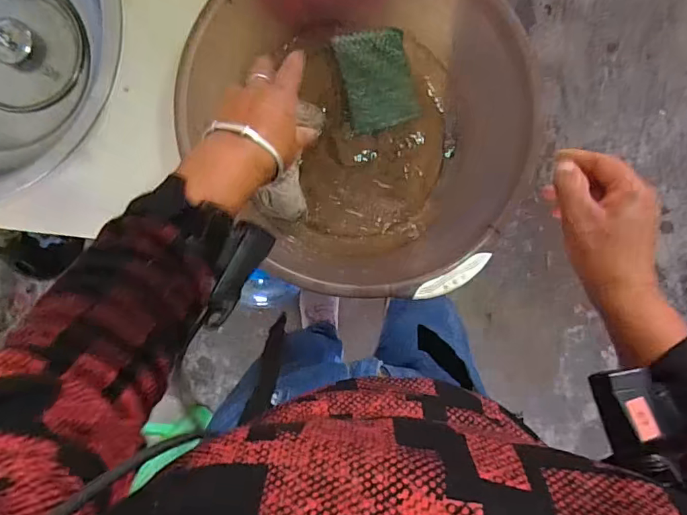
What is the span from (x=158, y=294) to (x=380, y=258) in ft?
1.040

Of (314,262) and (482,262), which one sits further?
(314,262)

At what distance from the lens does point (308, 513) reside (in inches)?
6.56

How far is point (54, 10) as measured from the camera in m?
0.556

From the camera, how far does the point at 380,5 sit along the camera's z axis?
0.564 meters

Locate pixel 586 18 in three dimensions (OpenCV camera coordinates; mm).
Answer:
(627, -617, 1229)

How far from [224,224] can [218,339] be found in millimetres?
941

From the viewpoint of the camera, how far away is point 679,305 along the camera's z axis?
1.294m

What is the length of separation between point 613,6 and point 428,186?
1.057 metres

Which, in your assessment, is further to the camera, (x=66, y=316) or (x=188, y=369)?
(x=188, y=369)

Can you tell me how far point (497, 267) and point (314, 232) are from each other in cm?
81.1

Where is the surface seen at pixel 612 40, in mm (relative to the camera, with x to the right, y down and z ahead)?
(695, -560, 1231)

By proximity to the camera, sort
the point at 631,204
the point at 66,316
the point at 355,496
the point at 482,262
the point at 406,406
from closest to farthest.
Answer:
the point at 355,496
the point at 66,316
the point at 406,406
the point at 631,204
the point at 482,262

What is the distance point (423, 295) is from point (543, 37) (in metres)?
1.056

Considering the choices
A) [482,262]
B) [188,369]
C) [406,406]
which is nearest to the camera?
[406,406]

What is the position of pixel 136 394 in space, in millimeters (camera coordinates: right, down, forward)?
(-122, 81, 282)

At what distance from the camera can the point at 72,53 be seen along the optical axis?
562 millimetres

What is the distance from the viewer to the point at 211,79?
453mm

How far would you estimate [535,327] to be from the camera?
1.246 metres

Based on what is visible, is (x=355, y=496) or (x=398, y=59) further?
(x=398, y=59)

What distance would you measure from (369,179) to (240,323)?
0.765 meters

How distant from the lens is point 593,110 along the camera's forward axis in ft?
4.043

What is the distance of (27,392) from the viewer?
0.769ft
